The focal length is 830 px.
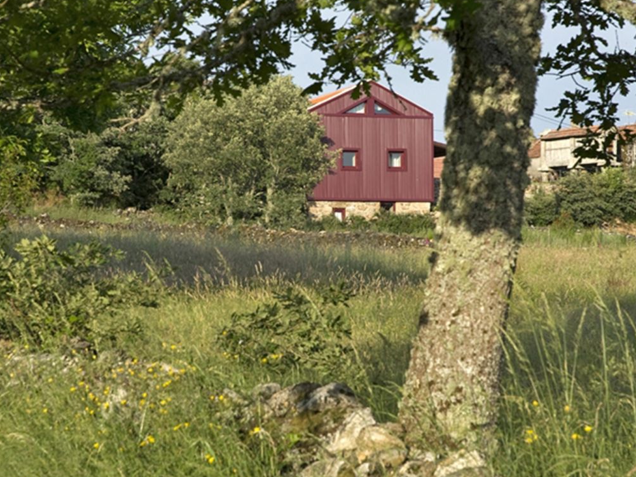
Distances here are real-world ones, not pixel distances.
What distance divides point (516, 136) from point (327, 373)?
2.45 metres

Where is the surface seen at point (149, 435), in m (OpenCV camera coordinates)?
(-0.94, 1.09, 4.61)

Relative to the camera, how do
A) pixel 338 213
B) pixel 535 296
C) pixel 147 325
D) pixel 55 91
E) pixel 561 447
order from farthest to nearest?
pixel 338 213 → pixel 535 296 → pixel 147 325 → pixel 55 91 → pixel 561 447

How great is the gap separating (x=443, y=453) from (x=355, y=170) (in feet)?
129

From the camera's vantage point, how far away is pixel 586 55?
6.84 metres

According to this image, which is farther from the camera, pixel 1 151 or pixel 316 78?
pixel 1 151

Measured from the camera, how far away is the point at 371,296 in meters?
11.8

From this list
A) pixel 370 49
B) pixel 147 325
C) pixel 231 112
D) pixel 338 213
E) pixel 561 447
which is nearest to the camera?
pixel 561 447

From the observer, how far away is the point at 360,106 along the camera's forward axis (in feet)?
143

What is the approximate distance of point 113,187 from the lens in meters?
35.9

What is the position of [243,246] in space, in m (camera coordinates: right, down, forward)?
(-1.72, 0.18, 19.28)

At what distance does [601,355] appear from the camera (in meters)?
7.79

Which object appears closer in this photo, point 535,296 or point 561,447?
point 561,447

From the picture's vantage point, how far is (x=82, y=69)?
17.0 feet

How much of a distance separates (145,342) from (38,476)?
10.8 feet

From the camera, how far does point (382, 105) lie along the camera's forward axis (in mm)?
44534

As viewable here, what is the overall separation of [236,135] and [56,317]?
2809 centimetres

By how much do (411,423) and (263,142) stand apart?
31.4m

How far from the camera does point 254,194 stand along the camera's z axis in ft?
118

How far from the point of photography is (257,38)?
217 inches

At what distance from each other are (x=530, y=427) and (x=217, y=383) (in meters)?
2.13

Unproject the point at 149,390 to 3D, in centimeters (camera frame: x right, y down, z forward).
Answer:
(-108, 97, 532)

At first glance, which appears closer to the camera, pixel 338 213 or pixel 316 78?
pixel 316 78
